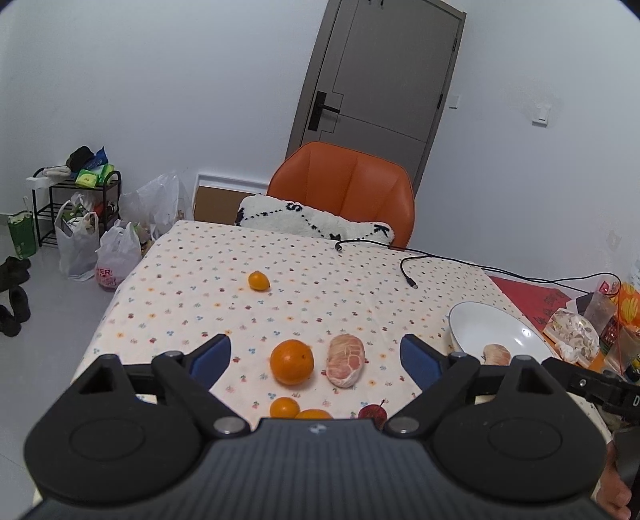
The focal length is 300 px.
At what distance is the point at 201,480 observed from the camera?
4.0cm

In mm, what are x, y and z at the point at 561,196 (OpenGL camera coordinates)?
(927, 269, -826)

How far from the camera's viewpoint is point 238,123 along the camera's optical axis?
149.8 cm

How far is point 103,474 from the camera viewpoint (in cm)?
3.5

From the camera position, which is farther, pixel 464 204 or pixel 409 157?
pixel 409 157

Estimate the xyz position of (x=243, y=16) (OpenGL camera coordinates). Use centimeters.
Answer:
(-41.1, 138.6, -117.0)

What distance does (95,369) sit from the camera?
0.07 m

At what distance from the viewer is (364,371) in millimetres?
306

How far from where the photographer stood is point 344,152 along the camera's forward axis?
0.97 metres

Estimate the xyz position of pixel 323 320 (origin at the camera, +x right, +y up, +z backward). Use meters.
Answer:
(0.007, -0.066, -0.367)

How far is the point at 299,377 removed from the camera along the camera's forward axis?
25.4 centimetres

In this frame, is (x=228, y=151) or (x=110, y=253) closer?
(x=110, y=253)

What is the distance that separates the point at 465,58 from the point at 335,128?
1.00 meters

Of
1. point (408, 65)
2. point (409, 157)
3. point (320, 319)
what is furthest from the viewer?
point (409, 157)

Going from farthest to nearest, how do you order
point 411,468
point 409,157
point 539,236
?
point 409,157, point 539,236, point 411,468

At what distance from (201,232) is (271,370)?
0.33 m

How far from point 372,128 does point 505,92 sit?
82.8cm

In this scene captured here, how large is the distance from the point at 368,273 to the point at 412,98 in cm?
156.6

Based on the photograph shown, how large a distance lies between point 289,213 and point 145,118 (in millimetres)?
1253

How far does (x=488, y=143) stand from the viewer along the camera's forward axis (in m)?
1.23

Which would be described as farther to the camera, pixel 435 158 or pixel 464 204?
pixel 435 158

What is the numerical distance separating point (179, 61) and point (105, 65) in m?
0.51

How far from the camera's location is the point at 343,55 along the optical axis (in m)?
1.38
